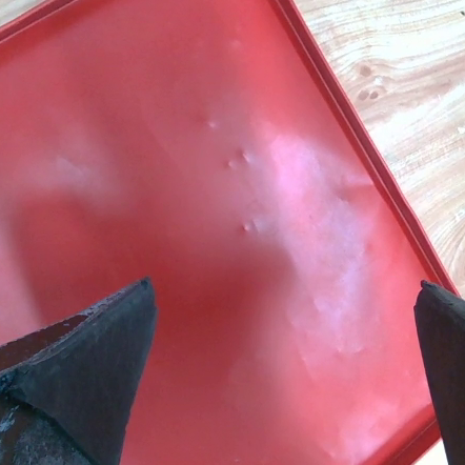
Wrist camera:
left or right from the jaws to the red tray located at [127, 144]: Left.
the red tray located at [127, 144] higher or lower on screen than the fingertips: Higher.
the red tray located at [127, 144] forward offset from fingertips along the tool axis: 5.8 cm.
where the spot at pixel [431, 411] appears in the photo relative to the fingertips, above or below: Below.
